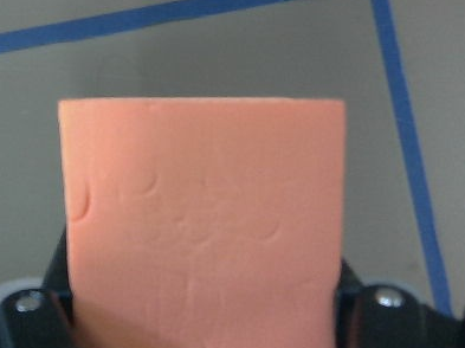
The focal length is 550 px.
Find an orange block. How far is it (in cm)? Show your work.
Location: (204, 201)
Opposite edges: (69, 249), (340, 249)
Apparent size = 340 − 69 = 271 px
Physical size ≈ 5.6 cm
Distance = focal length × physical size ÷ apparent size = 550 × 5.6 ÷ 271 = 11.4 cm
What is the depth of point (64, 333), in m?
0.099
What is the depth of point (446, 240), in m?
0.276
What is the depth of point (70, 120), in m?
0.114
